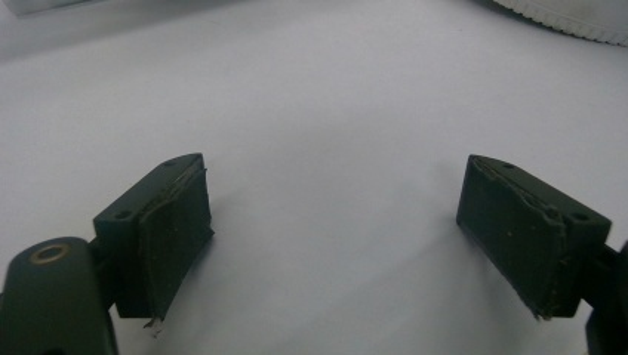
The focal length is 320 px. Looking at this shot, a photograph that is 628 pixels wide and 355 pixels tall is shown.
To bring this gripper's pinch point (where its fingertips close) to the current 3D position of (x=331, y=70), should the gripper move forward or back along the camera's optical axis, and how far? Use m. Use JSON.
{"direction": "forward", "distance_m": 0.039}

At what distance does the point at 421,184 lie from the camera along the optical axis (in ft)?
0.37

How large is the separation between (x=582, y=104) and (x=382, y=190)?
4.09 inches

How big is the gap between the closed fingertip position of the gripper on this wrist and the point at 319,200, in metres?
0.01

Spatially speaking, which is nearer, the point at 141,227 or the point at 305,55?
the point at 141,227

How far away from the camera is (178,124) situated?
0.13 metres

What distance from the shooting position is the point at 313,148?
121mm

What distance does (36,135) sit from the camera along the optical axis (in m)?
0.12

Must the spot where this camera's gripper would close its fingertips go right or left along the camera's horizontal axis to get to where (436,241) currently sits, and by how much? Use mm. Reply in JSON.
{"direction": "right", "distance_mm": 34}

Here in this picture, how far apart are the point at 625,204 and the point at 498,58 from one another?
8.3 cm

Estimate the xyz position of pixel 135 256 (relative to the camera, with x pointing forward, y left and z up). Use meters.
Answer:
(0.061, 0.034, -0.015)

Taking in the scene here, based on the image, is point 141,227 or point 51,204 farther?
point 51,204

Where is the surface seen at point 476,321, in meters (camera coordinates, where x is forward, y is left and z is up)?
(0.088, -0.045, -0.040)

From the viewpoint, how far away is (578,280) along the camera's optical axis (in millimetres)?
58

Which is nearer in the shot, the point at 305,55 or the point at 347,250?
the point at 347,250

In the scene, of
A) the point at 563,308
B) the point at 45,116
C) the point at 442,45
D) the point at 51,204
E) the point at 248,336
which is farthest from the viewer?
the point at 442,45

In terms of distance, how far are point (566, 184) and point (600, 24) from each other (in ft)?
0.35

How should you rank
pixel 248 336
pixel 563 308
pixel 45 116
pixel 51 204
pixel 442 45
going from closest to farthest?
pixel 563 308 → pixel 248 336 → pixel 51 204 → pixel 45 116 → pixel 442 45

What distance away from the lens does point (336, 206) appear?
107mm

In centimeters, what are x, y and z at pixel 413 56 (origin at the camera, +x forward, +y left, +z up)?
(15.4, -4.8, 5.8)

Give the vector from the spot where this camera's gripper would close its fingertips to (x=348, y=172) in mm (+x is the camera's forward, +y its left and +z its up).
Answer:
(7, -8, -3)

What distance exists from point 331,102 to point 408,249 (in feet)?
0.22

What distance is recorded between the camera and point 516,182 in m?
0.07

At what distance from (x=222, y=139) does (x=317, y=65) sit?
0.06m

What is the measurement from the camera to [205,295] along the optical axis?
0.296 ft

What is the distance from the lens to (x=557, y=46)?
16.3cm

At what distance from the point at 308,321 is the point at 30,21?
0.657 feet
